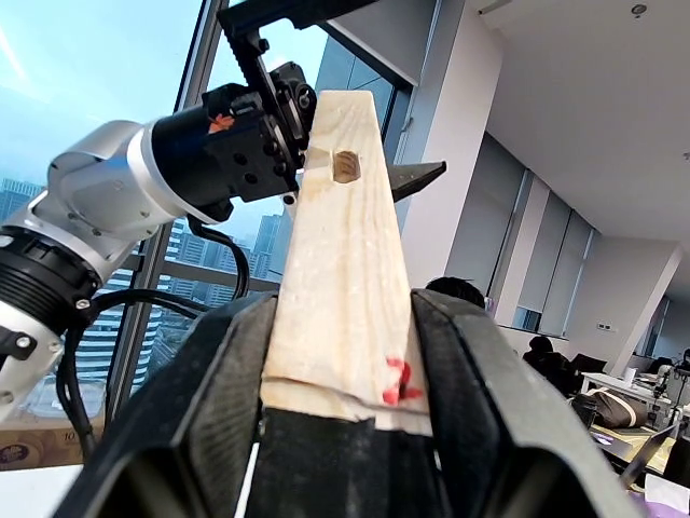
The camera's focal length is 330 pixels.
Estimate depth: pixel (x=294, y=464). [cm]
6.9 cm

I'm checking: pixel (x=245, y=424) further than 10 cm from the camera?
No

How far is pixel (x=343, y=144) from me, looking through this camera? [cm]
15.4 cm

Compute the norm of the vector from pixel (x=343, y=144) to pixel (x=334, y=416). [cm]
12.4 cm

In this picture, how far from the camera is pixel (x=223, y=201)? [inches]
7.7 in

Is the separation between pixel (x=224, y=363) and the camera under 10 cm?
Yes

